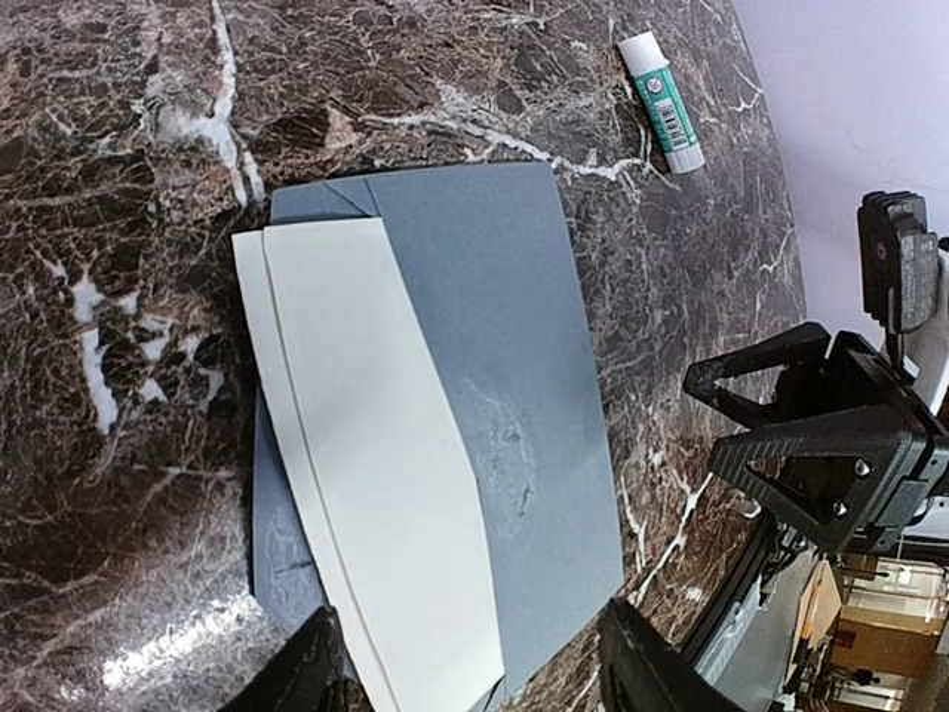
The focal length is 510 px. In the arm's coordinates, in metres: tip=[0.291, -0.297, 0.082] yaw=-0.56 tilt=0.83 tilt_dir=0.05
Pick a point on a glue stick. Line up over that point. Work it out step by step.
Glue stick: pixel (662, 98)
Spot straight below the gripper: (325, 544)
Error right in the image ≈ 0.196 m
Error up in the image ≈ 0.207 m
Image right, in the arm's axes = (cos(yaw), sin(yaw)) = (cos(-0.56), sin(-0.56)) = (0.847, -0.531)
Image up, in the arm's axes = (-sin(yaw), cos(yaw)) = (0.531, 0.847)
Move = error right × image right + error up × image up = 0.196 × (0.847, -0.531) + 0.207 × (0.531, 0.847) = (0.276, 0.071) m
Goal = tip + move = (0.291, -0.297) + (0.276, 0.071) = (0.567, -0.226) m
Distance to move = √(0.276² + 0.071²) = 0.285 m
Lined up already (within 0.02 m)? 0.285 ≥ 0.02, so no
